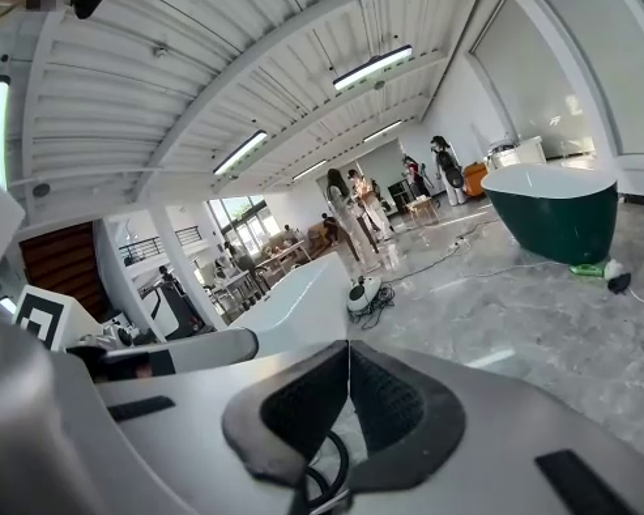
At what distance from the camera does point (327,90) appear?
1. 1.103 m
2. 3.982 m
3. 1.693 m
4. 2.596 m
4.
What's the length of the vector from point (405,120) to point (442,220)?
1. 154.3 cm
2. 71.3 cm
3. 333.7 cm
3.
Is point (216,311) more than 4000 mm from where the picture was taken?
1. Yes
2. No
2.
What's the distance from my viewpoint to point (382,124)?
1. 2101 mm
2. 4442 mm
2.
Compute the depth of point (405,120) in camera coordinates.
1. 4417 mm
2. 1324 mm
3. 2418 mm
1.
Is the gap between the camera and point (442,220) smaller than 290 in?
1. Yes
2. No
1.
